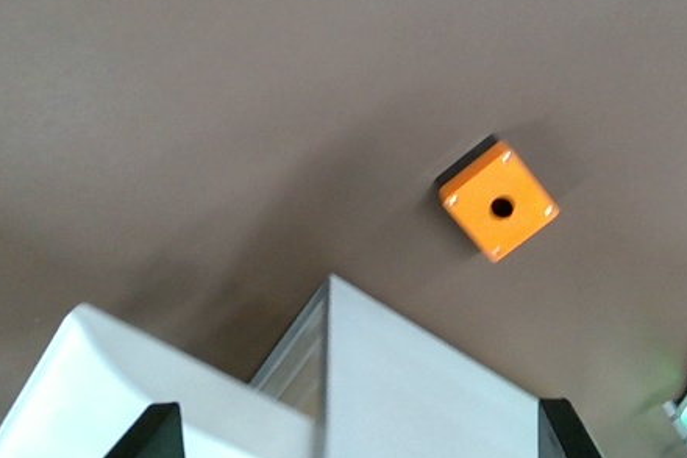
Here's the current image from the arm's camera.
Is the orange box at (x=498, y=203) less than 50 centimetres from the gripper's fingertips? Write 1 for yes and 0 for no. 1
